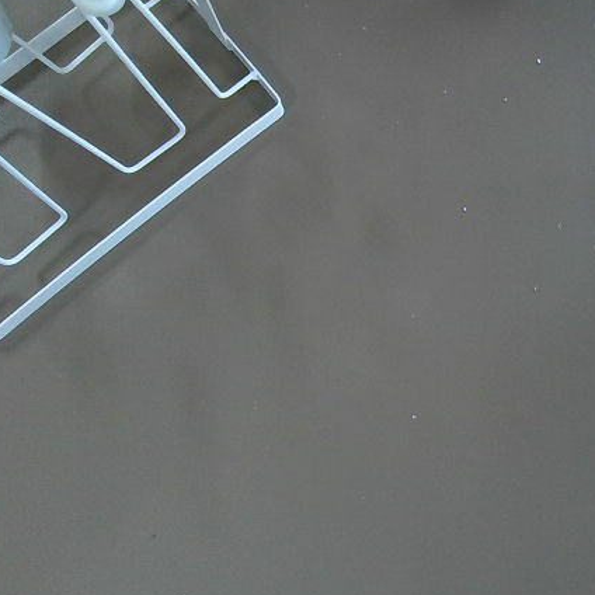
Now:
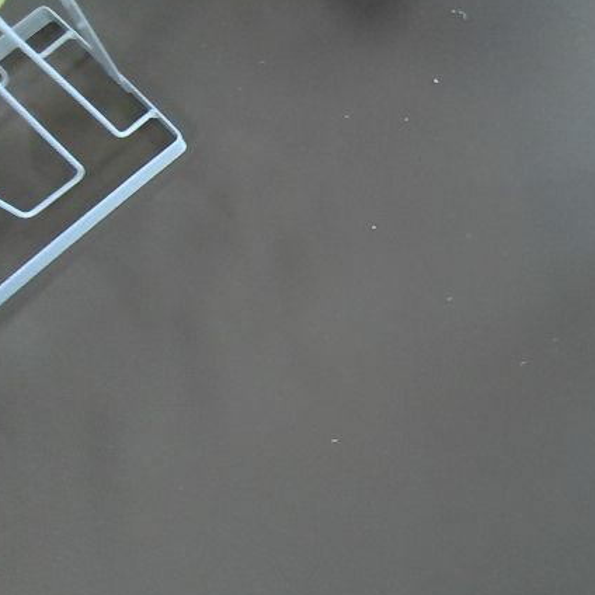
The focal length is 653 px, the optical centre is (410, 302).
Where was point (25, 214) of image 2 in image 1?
[128, 168]
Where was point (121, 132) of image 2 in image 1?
[222, 93]
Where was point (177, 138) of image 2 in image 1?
[277, 103]
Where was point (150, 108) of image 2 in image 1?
[252, 70]
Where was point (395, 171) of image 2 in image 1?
[490, 153]
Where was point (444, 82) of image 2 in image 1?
[547, 62]
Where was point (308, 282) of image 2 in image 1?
[396, 259]
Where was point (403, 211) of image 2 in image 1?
[495, 194]
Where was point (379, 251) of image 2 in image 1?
[468, 234]
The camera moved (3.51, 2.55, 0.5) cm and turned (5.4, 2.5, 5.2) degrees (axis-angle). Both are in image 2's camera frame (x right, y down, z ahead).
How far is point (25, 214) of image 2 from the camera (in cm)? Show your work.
In image 1: (128, 168)
Lens distortion: small
Corrected for the turn = (128, 168) rotated by (-5.4, -2.5, -5.2) degrees = (89, 256)
Parallax in x = 89 − 25 = 64 px
Pixels from centre = 89 − 410 = -321 px
Depth = (focal length × move right − pixels from centre × move ahead) / parallax = (653 × 3.51 − (-321) × 0.5) / 64 = (2292.03 − (-160.5)) / 64 = 2452.53 / 64 = 38.3 cm
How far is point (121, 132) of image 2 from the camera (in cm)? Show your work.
In image 1: (222, 93)
Lens distortion: small
Corrected for the turn = (222, 93) rotated by (-5.4, -2.5, -5.2) degrees = (180, 175)
Parallax in x = 180 − 121 = 59 px
Pixels from centre = 180 − 410 = -230 px
Depth = (focal length × move right − pixels from centre × move ahead) / parallax = (653 × 3.51 − (-230) × 0.5) / 59 = (2292.03 − (-115)) / 59 = 2407.03 / 59 = 40.8 cm
